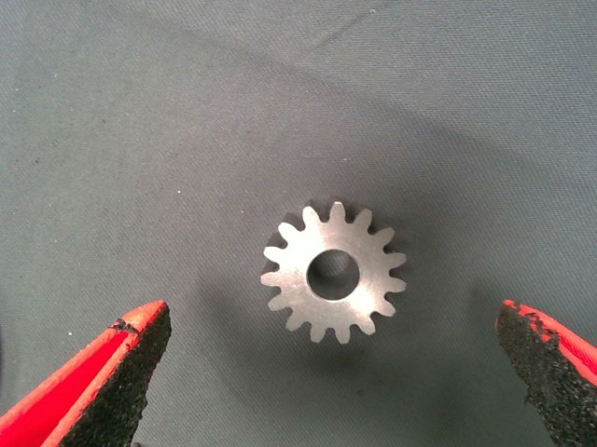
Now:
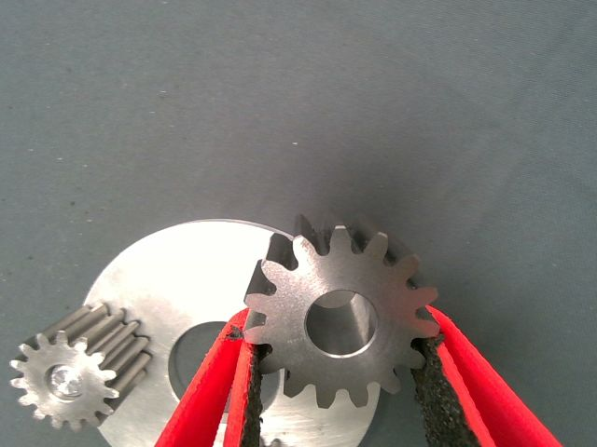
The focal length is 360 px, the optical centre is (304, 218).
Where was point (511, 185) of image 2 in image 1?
[68, 49]
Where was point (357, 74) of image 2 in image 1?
out of view
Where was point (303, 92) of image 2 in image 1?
out of view
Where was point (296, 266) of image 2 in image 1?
moved
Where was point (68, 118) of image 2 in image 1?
out of view
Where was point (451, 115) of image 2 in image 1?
out of view
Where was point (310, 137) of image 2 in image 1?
out of view
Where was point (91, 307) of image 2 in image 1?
out of view
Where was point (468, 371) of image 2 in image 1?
on the gripper
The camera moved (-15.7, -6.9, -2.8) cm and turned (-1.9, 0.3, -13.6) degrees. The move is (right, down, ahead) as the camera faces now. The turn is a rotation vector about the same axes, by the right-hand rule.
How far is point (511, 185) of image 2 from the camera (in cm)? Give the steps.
Match in image 1: (68, 49)
Lens distortion: small
Corrected for the turn = (68, 49) rotated by (1.9, -0.3, 13.6) degrees = (110, -19)
Parallax in x = 110 - 511 = -401 px
Pixels from centre = 110 - 304 = -194 px
Depth = (focal length * move right - pixels from centre * move ahead) / parallax = (360 * (-15.7) - (-194) * (-2.8)) / (-401) = (-5652 - 543.2) / (-401) = -6195.2 / (-401) = 15.4 cm
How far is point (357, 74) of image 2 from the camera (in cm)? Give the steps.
Match in image 1: out of view, so can't triangulate
Estimated depth ≈ 14.7 cm
